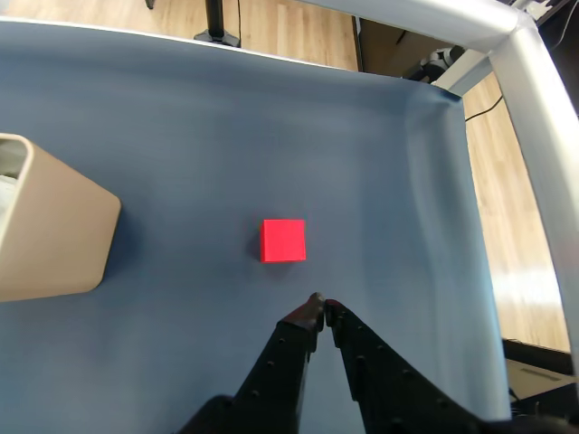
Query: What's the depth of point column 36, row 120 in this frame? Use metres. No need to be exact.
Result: 0.23 metres
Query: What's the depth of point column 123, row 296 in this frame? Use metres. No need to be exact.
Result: 0.21 metres
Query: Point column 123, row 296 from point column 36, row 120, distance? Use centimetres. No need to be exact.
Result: 13 centimetres
